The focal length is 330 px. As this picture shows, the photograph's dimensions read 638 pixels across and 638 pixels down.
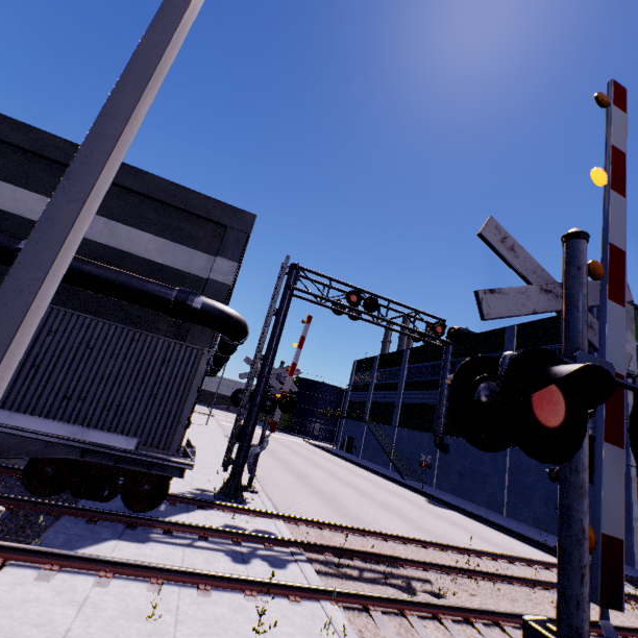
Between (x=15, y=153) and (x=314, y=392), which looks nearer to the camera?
(x=15, y=153)

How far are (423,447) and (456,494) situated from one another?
6.17 m

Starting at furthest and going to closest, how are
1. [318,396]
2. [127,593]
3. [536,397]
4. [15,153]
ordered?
[318,396] > [15,153] > [127,593] > [536,397]

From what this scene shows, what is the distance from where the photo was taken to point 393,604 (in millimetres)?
6641

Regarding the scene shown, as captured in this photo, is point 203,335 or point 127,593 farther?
point 203,335

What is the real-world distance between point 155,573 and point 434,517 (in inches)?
683

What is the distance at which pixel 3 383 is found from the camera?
1.83 m

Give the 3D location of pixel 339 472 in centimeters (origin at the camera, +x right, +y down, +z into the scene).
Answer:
(163, 1262, 2747)

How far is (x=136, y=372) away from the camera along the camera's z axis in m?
7.91

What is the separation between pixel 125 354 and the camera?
792 cm

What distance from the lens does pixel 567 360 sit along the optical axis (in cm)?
258

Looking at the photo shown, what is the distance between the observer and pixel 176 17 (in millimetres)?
2544

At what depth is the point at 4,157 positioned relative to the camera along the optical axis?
12131mm

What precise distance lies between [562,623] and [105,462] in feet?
26.7

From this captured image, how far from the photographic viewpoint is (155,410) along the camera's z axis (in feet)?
25.9

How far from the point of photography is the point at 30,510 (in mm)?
6730

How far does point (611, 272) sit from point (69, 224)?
174 inches

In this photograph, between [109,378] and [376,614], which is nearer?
[376,614]

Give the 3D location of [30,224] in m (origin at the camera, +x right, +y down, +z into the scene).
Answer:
(-10.52, -3.43, 11.96)

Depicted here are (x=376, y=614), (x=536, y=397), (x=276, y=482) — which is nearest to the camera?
(x=536, y=397)

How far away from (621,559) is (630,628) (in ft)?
33.2

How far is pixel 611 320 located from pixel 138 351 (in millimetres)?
8660

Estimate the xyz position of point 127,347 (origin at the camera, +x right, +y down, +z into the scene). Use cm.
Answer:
(-463, 70, 798)
